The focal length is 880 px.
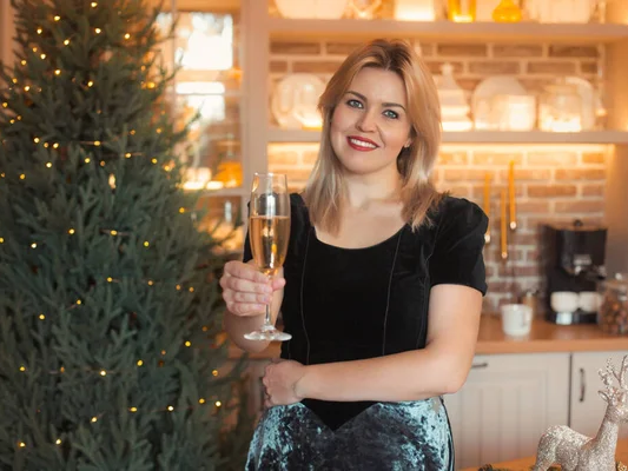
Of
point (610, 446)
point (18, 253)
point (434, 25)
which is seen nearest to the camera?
point (610, 446)

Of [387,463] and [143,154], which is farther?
[143,154]

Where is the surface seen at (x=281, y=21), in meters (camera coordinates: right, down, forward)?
(-0.13, -0.84, 3.46)

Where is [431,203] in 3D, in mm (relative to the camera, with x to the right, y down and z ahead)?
(225, -62, 1670)

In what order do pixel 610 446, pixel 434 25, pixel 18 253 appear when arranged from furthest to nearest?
pixel 434 25, pixel 18 253, pixel 610 446

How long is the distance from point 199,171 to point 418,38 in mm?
1073

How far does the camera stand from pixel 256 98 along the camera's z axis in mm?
3450

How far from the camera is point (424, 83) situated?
164 cm

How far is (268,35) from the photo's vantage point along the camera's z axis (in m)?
3.45

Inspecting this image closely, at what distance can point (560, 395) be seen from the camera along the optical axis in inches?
131

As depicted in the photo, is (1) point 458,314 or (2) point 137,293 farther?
(2) point 137,293

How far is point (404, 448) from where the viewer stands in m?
1.58

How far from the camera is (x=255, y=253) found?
4.64 ft

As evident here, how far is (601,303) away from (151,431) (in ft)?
6.28

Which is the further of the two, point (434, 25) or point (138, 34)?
point (434, 25)

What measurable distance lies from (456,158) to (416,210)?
2.27 m

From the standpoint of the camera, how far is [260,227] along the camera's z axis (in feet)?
4.59

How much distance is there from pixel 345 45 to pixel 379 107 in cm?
220

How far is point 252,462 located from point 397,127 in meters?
0.69

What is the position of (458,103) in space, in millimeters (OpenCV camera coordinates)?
(598, -547, 3615)

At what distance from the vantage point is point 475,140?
353cm

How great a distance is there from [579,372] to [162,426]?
5.42 ft

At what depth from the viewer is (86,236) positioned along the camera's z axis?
2.35 meters
